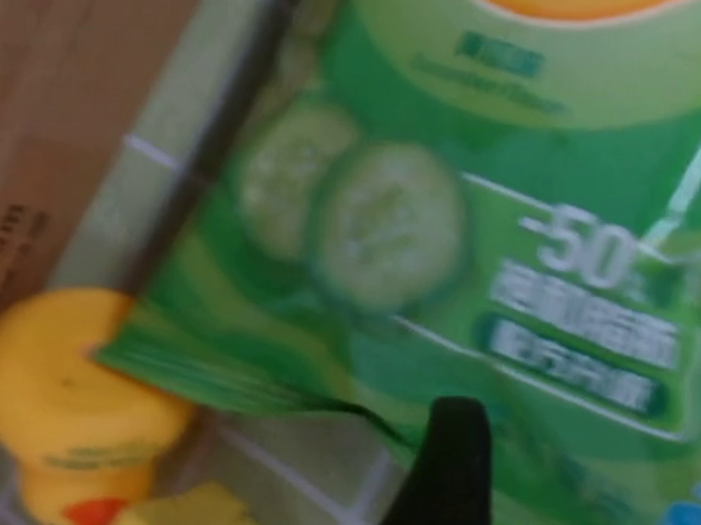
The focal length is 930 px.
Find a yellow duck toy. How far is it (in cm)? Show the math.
Location: (62, 393)
Opposite edges: (16, 303), (138, 501)
Size in the image = sqrt((138 - 16)^2 + (501 - 303)^2) = 233 px
True size: about 5.2 cm
Distance = focal length * true size / size in the image = 930 * 5.2 / 233 = 20.8 cm
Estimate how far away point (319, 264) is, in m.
0.184
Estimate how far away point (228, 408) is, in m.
0.196
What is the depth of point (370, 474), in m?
0.221
